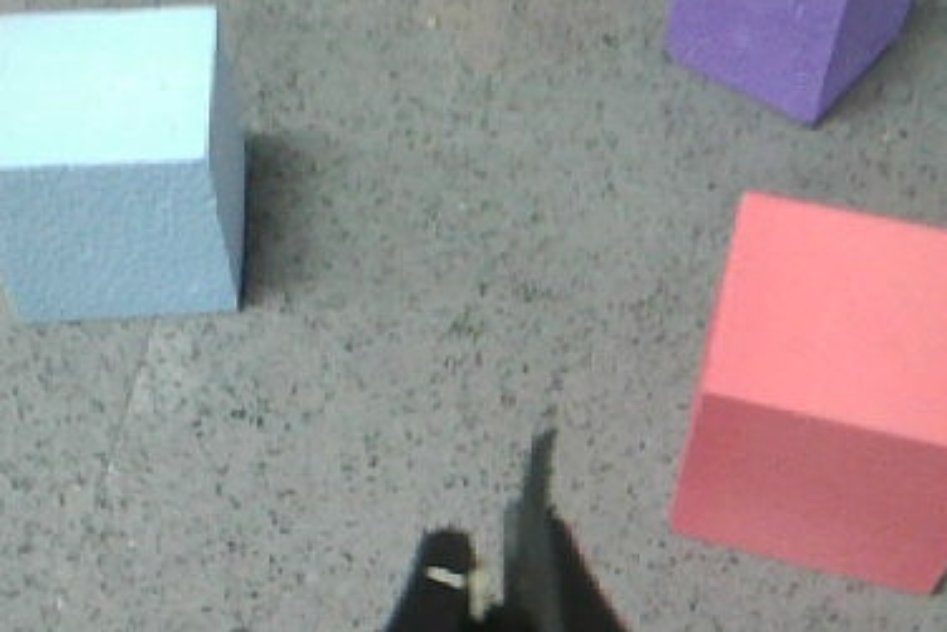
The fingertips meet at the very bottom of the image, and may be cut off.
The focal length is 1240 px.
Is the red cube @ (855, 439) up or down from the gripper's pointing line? Down.
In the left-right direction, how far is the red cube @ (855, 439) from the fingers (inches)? Right: 2.8 inches.
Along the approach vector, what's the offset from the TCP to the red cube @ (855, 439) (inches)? 4.9 inches.
